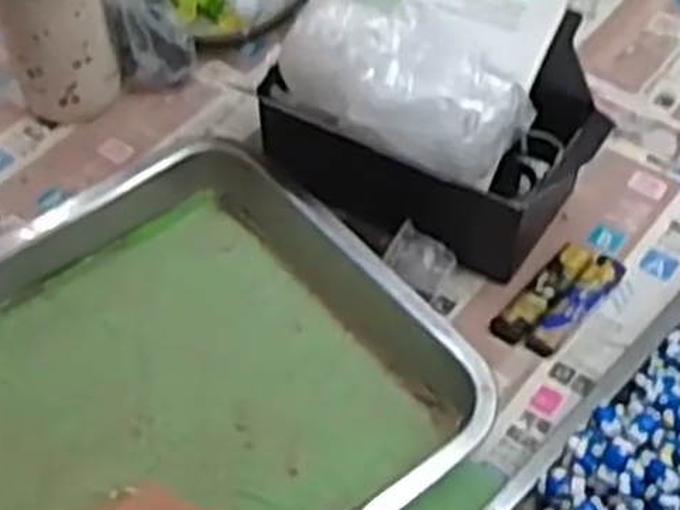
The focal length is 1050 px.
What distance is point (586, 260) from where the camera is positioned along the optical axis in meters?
0.653

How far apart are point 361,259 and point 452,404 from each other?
98 millimetres

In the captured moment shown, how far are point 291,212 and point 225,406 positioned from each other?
127mm

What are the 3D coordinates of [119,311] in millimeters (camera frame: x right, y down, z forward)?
(-134, 34, 629)

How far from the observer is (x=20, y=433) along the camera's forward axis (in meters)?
0.582

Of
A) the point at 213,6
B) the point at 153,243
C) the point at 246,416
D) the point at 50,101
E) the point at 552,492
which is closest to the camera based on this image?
the point at 552,492

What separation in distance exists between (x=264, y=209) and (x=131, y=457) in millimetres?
176

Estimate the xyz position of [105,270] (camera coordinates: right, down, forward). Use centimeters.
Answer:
(-14.5, 1.0, 64.4)

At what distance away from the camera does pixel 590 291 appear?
63.4 centimetres

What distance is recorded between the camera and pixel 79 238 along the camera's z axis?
634mm

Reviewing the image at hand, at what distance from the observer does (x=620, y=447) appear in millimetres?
535

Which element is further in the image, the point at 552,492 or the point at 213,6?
the point at 213,6

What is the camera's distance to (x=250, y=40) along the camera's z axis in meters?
0.781

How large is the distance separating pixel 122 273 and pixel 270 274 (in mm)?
92

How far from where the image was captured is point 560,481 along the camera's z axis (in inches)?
21.00

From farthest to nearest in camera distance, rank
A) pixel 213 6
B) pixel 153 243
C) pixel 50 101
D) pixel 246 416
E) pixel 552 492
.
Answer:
pixel 213 6 → pixel 50 101 → pixel 153 243 → pixel 246 416 → pixel 552 492

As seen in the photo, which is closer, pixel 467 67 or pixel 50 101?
pixel 467 67

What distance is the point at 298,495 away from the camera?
0.562m

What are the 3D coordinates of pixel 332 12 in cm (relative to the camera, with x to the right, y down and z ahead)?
(-0.5, -13.8, 60.8)

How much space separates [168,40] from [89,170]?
10.8cm

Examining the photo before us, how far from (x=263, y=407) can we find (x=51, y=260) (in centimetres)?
15.9

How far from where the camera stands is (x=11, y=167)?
2.385ft

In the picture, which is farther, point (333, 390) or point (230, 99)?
point (230, 99)
